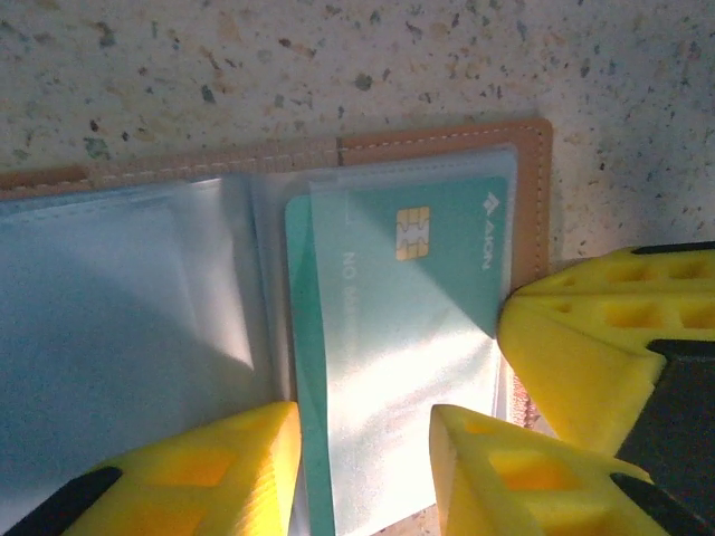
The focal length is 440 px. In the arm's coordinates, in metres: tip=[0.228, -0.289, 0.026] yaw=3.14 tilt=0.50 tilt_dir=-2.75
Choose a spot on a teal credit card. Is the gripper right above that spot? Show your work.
Teal credit card: at (391, 324)
Spot straight below the gripper: (347, 405)
Gap right in the picture ~ 0.011 m
Gap up in the picture ~ 0.018 m
Picture right, in the arm's axes = (cos(yaw), sin(yaw)) = (cos(3.14), sin(3.14)) = (-1.000, 0.002)
Picture up, in the arm's axes = (-sin(yaw), cos(yaw)) = (-0.002, -1.000)
Move = gap right * picture right + gap up * picture up = 0.011 * (-1.000, 0.002) + 0.018 * (-0.002, -1.000) = (-0.011, -0.018) m
Target = tip + move = (0.228, -0.289) + (-0.011, -0.018) = (0.217, -0.307) m
Distance to move = sqrt((-0.011)**2 + (-0.018)**2) = 0.021 m
Lined up (within 0.02 m)? 0.021 >= 0.02, so no
